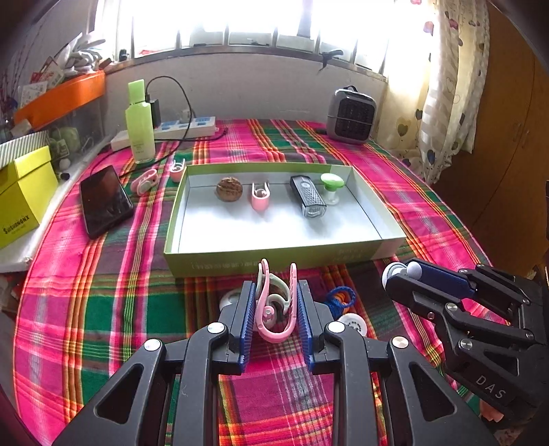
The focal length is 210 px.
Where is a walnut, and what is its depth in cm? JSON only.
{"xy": [229, 189], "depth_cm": 23.9}
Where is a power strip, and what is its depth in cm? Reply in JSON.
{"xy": [182, 127], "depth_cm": 38.2}
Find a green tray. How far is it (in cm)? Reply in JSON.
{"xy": [275, 256], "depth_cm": 17.4}
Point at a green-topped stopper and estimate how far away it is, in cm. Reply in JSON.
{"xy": [331, 185], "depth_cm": 25.5}
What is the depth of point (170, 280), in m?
0.174
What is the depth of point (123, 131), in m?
0.380
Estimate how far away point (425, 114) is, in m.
0.453
